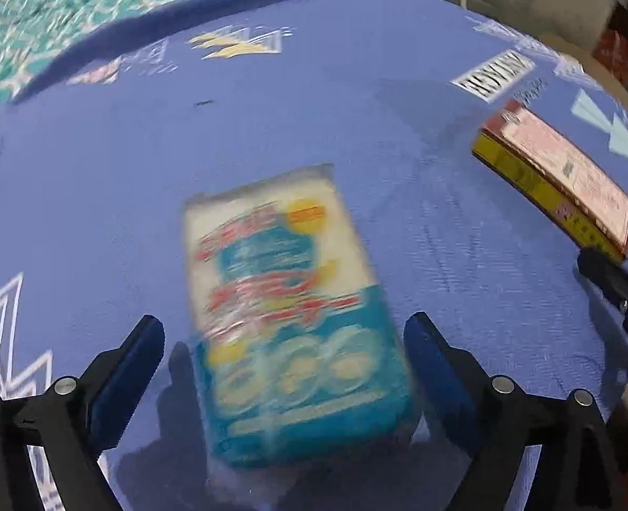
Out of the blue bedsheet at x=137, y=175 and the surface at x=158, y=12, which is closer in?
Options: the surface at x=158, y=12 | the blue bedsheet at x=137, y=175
the blue bedsheet at x=137, y=175
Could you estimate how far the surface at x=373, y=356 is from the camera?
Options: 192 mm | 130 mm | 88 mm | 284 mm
88 mm
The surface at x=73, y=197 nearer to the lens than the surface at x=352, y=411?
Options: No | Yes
No
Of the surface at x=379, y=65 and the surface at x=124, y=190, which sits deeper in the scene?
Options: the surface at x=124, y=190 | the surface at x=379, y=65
the surface at x=379, y=65
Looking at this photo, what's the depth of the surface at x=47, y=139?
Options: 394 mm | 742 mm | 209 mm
209 mm
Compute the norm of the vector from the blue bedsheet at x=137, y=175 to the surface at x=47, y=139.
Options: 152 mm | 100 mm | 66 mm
152 mm
